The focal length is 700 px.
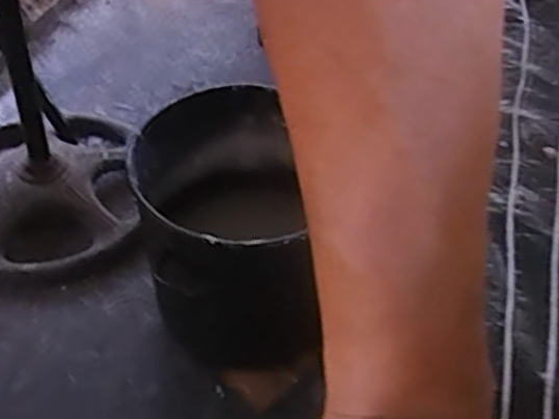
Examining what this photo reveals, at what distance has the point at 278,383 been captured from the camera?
116.7 cm

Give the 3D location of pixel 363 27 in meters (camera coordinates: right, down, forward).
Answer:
(0.023, -0.049, 0.187)

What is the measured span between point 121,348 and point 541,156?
3.098ft

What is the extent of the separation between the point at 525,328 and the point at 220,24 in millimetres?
1768

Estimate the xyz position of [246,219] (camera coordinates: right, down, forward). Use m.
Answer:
(-0.062, 0.019, 1.307)

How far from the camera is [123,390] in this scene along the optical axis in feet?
3.752

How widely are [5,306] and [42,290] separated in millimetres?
67

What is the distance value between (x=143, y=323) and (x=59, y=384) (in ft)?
0.558

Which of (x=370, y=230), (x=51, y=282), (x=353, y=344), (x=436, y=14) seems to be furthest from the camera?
(x=51, y=282)

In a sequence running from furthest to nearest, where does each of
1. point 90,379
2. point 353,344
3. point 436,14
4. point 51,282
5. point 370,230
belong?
point 51,282
point 90,379
point 353,344
point 370,230
point 436,14

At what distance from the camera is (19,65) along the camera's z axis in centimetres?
126.8

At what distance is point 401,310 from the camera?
219mm

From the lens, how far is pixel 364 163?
205 mm

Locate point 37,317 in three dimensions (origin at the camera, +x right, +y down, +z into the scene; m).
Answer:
(-0.425, 0.191, 1.242)

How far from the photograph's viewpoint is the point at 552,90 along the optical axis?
43.8cm

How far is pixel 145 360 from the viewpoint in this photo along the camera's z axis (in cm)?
118.2

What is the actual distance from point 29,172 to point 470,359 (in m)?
1.311

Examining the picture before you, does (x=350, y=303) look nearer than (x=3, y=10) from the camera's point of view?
Yes

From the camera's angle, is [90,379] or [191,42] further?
[191,42]

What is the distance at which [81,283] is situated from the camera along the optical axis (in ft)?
4.263

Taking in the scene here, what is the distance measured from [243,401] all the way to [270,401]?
0.044 meters

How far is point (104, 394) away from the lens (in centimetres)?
114.3

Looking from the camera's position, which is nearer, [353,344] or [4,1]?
[353,344]
